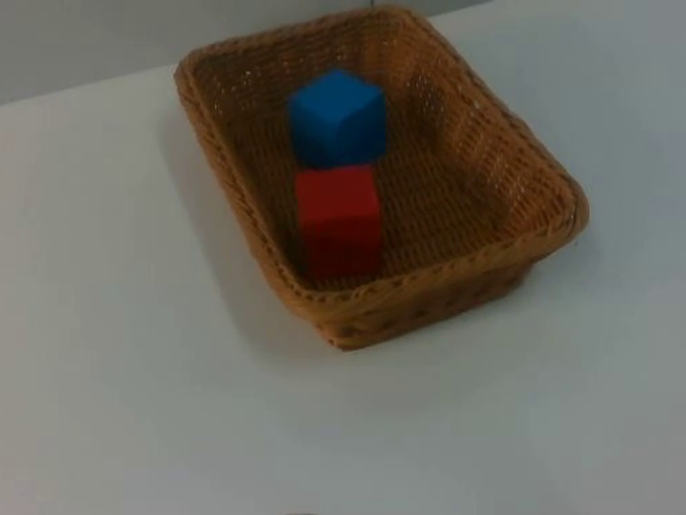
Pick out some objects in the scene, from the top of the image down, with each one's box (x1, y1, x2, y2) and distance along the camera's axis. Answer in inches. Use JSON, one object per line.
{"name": "brown wicker basket", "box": [176, 7, 588, 349], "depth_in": 22.9}
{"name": "blue cube", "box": [289, 69, 387, 169], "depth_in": 22.3}
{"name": "red cube", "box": [295, 165, 381, 279], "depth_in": 20.0}

